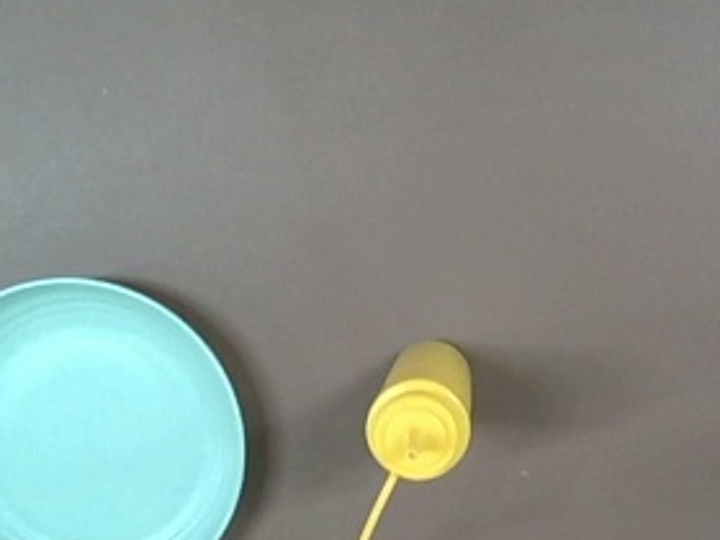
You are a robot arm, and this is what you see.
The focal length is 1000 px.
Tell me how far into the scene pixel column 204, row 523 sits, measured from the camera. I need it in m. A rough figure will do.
0.60 meters.

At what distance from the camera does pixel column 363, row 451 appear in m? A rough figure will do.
0.61 meters.

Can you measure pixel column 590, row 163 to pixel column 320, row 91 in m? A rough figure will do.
0.16 meters.

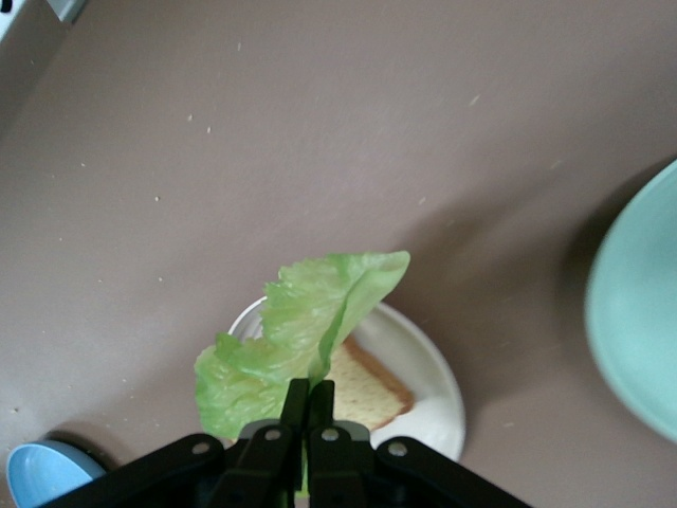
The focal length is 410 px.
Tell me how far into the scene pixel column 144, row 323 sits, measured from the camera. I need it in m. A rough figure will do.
0.40 meters.

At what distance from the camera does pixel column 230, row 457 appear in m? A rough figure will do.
0.11 meters.

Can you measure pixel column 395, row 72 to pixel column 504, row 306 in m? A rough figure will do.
0.17 meters.

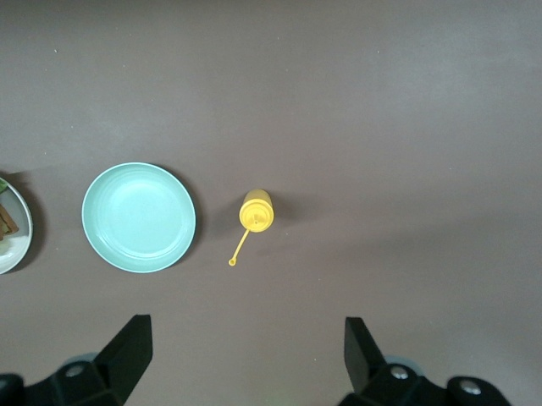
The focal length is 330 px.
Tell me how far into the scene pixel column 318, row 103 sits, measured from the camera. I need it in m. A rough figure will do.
0.57 meters.

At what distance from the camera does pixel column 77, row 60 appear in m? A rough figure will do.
0.55 meters.

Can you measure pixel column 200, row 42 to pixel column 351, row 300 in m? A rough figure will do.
0.54 meters.

